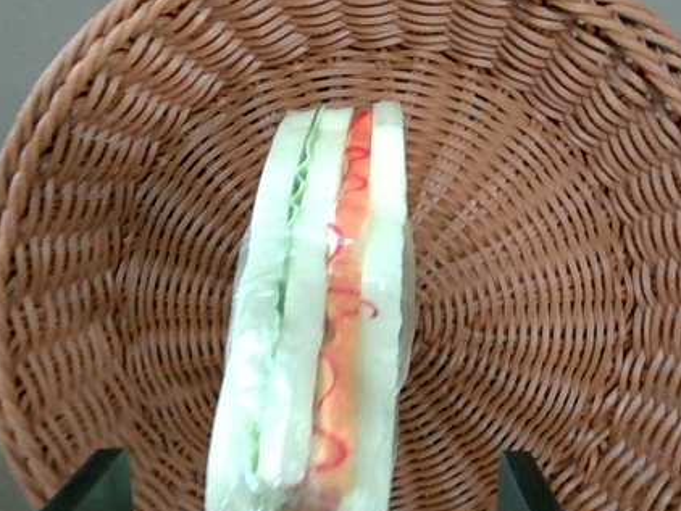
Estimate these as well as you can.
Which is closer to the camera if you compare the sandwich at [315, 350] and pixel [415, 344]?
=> That's the sandwich at [315, 350].
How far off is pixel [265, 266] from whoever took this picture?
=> I'd estimate 19.2 cm.
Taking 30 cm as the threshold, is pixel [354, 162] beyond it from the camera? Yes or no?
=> No
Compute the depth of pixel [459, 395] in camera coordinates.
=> Roughly 27.2 cm.
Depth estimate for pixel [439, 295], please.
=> Approximately 26.3 cm.
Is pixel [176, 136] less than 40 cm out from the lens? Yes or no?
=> Yes
